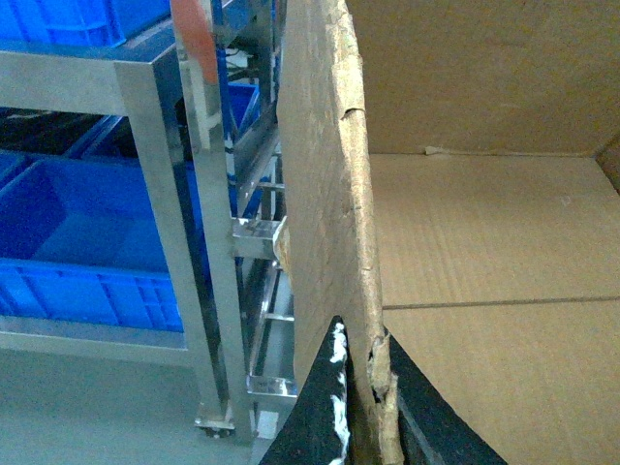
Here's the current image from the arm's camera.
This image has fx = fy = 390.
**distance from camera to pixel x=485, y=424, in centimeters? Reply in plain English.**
Looks like 24.1 centimetres.

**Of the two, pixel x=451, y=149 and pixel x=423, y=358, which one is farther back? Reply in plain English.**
Pixel x=451, y=149 lies farther out.

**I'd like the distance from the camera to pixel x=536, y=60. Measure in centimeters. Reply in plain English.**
Close to 27.4 centimetres.

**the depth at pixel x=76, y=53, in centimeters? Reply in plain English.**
I'd estimate 39.1 centimetres.

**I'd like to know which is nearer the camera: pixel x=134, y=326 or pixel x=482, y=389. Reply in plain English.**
I'd say pixel x=482, y=389.

